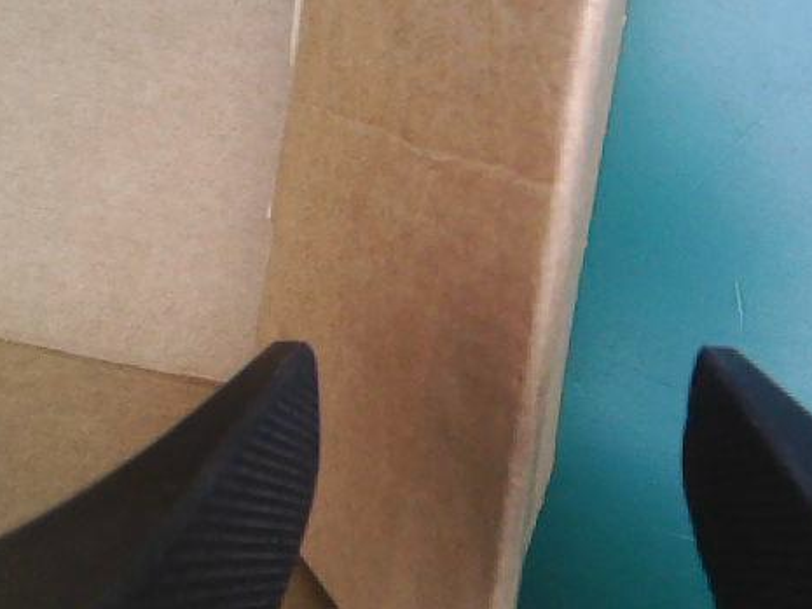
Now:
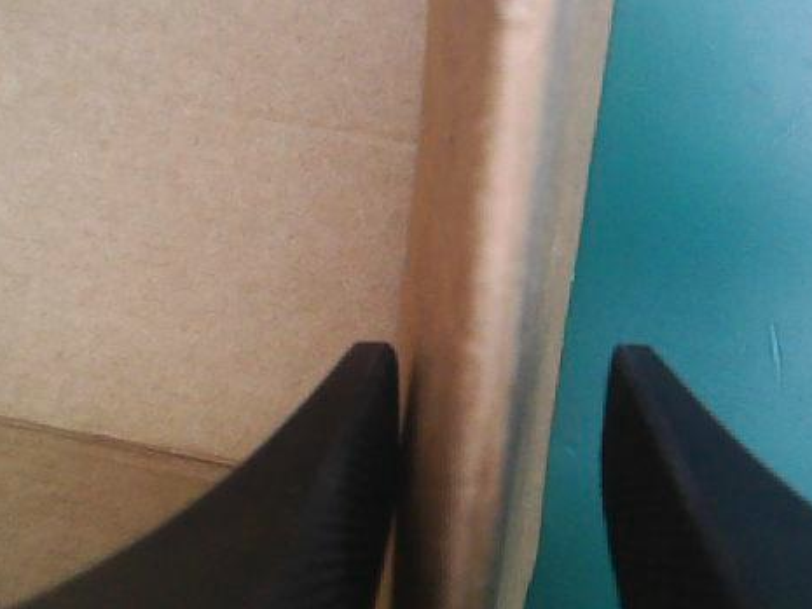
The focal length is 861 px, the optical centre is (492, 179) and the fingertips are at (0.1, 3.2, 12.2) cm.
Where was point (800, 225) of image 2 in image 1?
[754, 207]
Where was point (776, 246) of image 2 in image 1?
[736, 223]
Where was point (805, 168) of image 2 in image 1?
[759, 162]
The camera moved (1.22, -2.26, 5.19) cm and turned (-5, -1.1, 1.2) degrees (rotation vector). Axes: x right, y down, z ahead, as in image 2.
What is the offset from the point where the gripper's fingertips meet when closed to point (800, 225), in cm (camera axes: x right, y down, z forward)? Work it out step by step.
Match in image 1: (754, 207)
Lens distortion: small
Corrected for the turn = (754, 207) rotated by (5, 1.1, -1.2) degrees = (772, 126)
Shift in y = 126 - 225 = -99 px
Pixels from centre = 126 - 179 = -53 px
Depth = (focal length * move down - pixels from centre * move ahead) / shift = (861 * (-2.26) - (-53) * 5.19) / (-99) = (-1945.86 - (-275.07)) / (-99) = -1670.79 / (-99) = 16.9 cm
Right of the camera = (x - centre x) * depth / focal length = (800 - 492) * 16.9 / 861 = 6.0 cm
Down from the camera = (y - centre y) * depth / focal length = (225 - 179) * 16.9 / 861 = 0.9 cm
From the fingertips = (right, down, depth) - fingertips = (6.0, 0.9, 16.9) - (0.1, 3.2, 12.2) = (5.9, -2.3, 4.7) cm
If I closed now, would that point be between the fingertips? no
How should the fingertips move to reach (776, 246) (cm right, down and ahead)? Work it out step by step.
Match in image 1: (736, 223)
Lens distortion: small
Corrected for the turn = (736, 223) rotated by (5, 1.1, -1.2) degrees = (754, 143)
Shift in y = 143 - 246 = -103 px
Pixels from centre = 143 - 179 = -36 px
Depth = (focal length * move down - pixels from centre * move ahead) / shift = (861 * (-2.26) - (-36) * 5.19) / (-103) = (-1945.86 - (-186.84)) / (-103) = -1759.02 / (-103) = 17.1 cm
Right of the camera = (x - centre x) * depth / focal length = (776 - 492) * 17.1 / 861 = 5.6 cm
Down from the camera = (y - centre y) * depth / focal length = (246 - 179) * 17.1 / 861 = 1.3 cm
From the fingertips = (right, down, depth) - fingertips = (5.6, 1.3, 17.1) - (0.1, 3.2, 12.2) = (5.5, -1.9, 4.9) cm
If I closed now, would that point be between the fingertips? no
